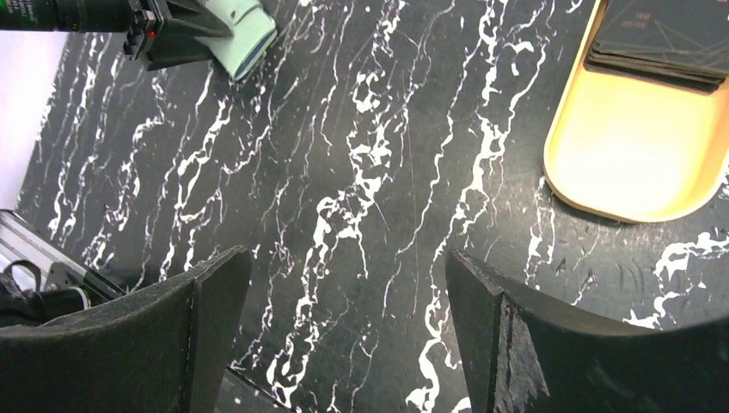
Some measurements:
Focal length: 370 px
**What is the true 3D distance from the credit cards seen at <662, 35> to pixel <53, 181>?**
It's about 77.8 cm.

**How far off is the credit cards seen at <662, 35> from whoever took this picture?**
The camera is 25.2 cm from the credit cards seen at <662, 35>.

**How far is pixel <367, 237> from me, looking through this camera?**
Somewhere near 36.0 cm.

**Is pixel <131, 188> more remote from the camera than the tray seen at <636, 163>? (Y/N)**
Y

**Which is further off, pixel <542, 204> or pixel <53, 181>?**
Pixel <53, 181> is more distant.

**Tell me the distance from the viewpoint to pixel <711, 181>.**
Around 22.9 cm.

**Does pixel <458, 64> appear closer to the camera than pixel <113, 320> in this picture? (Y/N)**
N

